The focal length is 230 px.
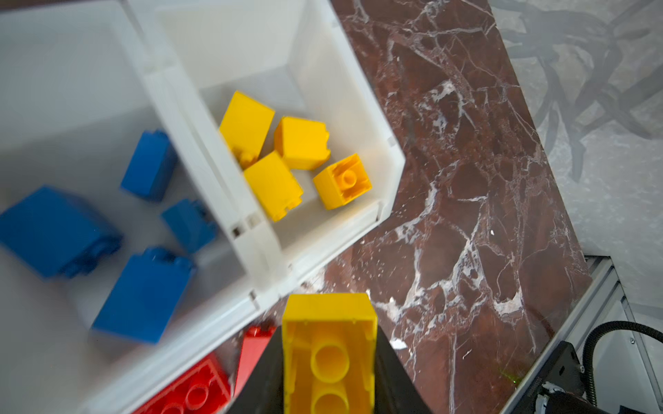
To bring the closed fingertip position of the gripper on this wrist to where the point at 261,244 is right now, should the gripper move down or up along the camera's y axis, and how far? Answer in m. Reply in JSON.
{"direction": "up", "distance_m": 0.031}

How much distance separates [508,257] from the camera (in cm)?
32.8

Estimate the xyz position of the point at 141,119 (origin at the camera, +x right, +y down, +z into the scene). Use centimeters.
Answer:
(-14.5, -6.2, 17.8)

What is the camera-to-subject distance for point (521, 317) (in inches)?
12.68

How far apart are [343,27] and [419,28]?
123 mm

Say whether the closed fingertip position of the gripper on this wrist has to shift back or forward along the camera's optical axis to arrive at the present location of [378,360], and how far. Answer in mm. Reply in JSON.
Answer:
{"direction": "back", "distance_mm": 19}

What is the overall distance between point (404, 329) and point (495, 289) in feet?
0.51

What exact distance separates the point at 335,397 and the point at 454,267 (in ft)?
0.85

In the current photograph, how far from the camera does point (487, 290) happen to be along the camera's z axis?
0.30 m

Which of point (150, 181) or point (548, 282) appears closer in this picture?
point (150, 181)

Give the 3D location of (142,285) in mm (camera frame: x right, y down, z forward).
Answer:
(-104, 41, 129)

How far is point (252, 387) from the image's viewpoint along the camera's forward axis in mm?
63

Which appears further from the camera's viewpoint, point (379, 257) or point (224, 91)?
point (379, 257)

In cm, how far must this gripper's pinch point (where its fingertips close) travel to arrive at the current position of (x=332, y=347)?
1.9

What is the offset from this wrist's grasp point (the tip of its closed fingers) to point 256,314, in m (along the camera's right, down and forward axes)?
(-0.052, 0.022, 0.071)

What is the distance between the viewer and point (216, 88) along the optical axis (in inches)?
7.95

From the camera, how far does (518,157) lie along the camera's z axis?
0.37 m

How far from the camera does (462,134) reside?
0.32m

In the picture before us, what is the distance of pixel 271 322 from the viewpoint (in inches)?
7.83

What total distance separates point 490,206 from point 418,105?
16.8 cm

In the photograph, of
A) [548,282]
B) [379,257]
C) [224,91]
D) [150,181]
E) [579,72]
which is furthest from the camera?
[579,72]

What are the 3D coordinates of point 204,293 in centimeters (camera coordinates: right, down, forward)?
(-9.7, 6.3, 18.1)

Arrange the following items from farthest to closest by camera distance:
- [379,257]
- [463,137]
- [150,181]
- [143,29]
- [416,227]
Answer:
[463,137] > [416,227] > [379,257] > [150,181] > [143,29]

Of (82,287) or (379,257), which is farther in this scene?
(379,257)

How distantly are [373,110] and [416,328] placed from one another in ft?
0.71

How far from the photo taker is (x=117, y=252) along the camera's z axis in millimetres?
164

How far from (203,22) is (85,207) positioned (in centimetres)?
13.2
